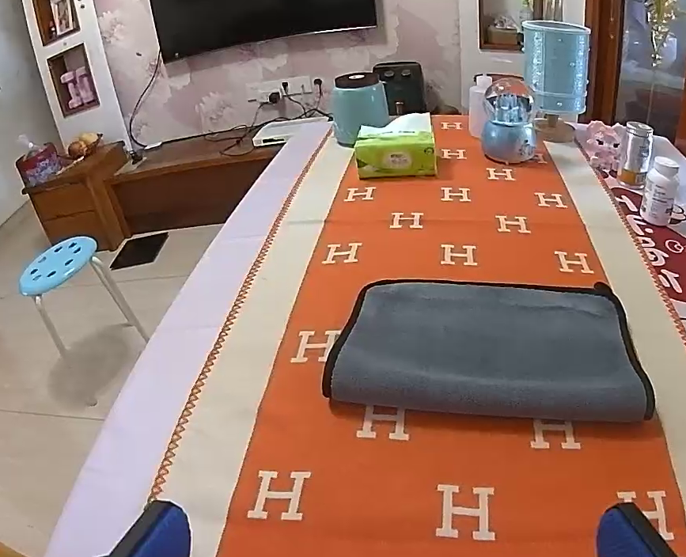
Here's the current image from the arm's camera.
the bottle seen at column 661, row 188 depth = 60cm
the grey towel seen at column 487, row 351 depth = 44cm
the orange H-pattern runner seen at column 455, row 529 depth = 32cm
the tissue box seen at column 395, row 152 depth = 79cm
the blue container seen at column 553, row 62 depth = 82cm
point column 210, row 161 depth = 222cm
